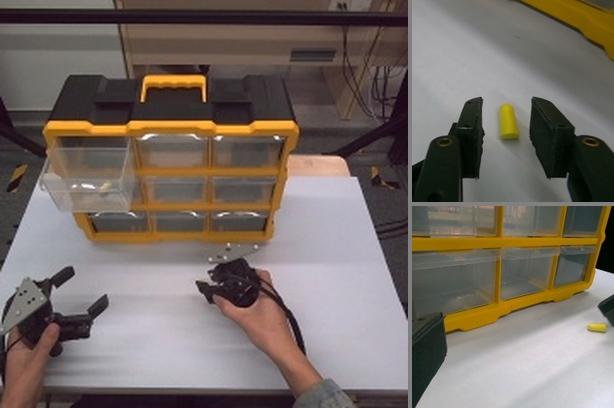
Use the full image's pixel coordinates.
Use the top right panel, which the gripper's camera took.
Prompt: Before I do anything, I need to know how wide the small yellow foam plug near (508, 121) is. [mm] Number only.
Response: 10

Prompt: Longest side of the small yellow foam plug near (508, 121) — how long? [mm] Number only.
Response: 24

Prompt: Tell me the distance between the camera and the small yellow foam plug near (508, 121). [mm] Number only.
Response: 117

